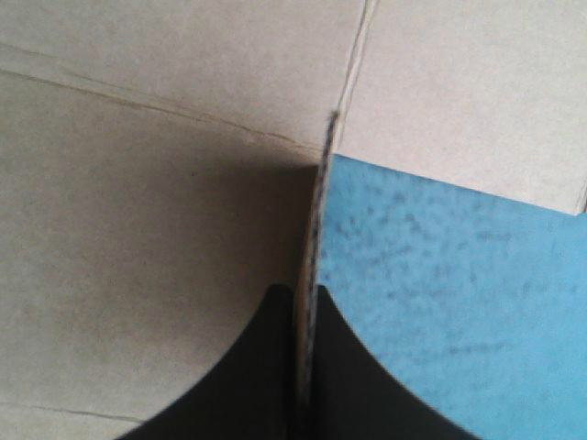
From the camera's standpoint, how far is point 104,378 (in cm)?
16.7

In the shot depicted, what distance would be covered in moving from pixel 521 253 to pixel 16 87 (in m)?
0.190

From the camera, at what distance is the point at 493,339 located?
19.1cm

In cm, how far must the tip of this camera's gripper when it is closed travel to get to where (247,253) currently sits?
4.9

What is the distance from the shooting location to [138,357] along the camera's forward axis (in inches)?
6.59

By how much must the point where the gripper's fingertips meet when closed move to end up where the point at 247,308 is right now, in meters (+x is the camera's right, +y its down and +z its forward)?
(-0.018, 0.009, 0.048)

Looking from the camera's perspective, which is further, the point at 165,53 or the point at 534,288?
the point at 534,288

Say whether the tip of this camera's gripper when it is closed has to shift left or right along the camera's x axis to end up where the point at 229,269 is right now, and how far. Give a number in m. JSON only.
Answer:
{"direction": "left", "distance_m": 0.024}

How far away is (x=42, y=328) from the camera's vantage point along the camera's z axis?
159mm

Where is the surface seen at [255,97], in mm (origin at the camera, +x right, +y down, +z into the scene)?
(-13, -35, 155)

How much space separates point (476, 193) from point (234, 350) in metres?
0.125

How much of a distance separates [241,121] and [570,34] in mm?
126

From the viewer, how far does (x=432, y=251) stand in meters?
0.176

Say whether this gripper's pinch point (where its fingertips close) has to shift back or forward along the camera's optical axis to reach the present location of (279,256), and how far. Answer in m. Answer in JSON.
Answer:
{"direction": "forward", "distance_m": 0.046}

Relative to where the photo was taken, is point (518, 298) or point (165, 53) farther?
point (518, 298)

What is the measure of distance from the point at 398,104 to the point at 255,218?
0.066m

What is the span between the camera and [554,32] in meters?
0.169

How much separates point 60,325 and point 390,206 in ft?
0.409

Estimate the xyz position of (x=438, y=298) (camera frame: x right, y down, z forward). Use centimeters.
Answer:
(5.8, 4.0, 18.1)

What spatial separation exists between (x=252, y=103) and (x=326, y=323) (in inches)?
3.39

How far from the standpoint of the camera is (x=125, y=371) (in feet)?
0.550

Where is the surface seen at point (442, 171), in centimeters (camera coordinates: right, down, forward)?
(5.7, -1.0, 17.2)

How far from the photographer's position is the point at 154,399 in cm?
17.2

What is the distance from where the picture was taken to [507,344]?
19.3 centimetres
